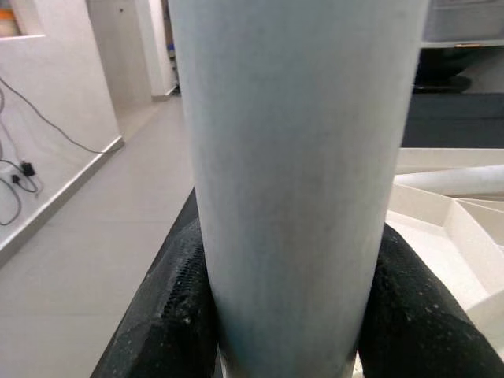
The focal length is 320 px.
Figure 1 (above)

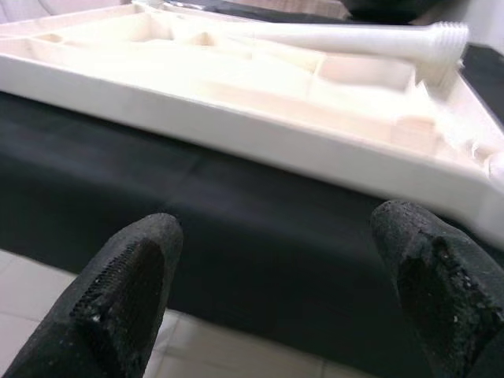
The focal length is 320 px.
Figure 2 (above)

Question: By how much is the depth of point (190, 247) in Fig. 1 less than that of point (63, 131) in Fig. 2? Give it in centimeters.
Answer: 16.1 cm.

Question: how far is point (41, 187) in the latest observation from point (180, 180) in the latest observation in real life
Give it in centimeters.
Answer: Around 9.1 cm.

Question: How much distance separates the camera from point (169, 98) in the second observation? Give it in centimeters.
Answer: Around 19.7 cm.

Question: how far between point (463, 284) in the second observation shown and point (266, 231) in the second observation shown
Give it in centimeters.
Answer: Around 11.7 cm.

